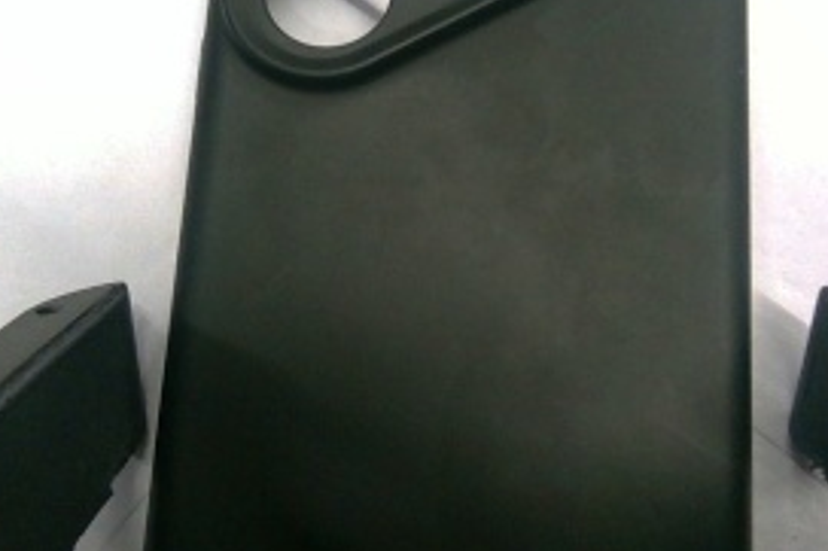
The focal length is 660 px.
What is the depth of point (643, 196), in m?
0.09
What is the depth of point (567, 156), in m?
0.09
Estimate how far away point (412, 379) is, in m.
0.09
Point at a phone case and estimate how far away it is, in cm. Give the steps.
Location: (461, 290)
Edges: (178, 277), (747, 277)
Size in pixels = 747 - 178 = 569 px
Real size ~ 7.7 cm
Distance from the camera = focal length * real size / size in pixels = 660 * 7.7 / 569 = 8.9 cm
